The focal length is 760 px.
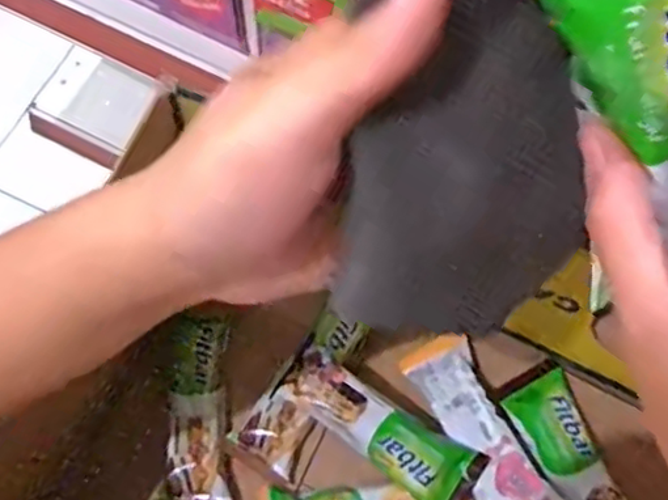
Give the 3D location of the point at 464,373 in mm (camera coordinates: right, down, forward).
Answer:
(86, 82, 500)

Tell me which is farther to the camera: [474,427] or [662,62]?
[474,427]

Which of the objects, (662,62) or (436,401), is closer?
(662,62)

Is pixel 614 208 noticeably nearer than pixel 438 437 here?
Yes

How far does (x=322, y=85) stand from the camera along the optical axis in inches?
6.81

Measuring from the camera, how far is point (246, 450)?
0.490 m

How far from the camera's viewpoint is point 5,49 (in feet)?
4.562

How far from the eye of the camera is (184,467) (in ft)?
1.561

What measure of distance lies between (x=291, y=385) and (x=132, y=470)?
11.7 cm

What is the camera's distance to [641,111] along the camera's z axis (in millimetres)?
181

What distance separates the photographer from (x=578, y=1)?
16.6 cm

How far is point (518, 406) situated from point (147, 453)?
0.787 ft

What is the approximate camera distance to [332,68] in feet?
0.563

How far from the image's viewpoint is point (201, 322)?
504 millimetres

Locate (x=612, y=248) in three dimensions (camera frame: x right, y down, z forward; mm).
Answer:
(71, -1, 193)

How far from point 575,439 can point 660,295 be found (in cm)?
30.6

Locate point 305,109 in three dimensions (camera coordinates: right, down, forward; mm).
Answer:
(-7, -33, 175)

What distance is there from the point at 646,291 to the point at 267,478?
35.5cm

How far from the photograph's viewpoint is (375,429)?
1.518 ft

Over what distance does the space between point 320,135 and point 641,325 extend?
93 mm

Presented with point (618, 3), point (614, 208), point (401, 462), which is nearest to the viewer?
point (618, 3)

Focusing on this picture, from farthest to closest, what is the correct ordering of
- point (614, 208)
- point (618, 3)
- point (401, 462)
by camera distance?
point (401, 462), point (614, 208), point (618, 3)

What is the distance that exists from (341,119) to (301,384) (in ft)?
1.054
